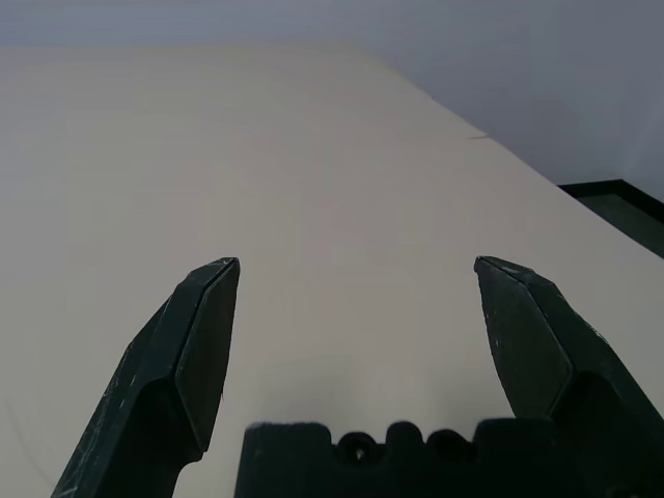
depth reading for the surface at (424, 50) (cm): 92.0
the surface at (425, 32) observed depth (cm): 89.3
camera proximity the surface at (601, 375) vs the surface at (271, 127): surface at (601, 375)
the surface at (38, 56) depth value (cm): 74.0
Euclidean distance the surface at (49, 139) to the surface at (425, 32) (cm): 77.8
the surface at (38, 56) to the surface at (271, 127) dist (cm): 56.9
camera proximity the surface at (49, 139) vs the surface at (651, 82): surface at (49, 139)
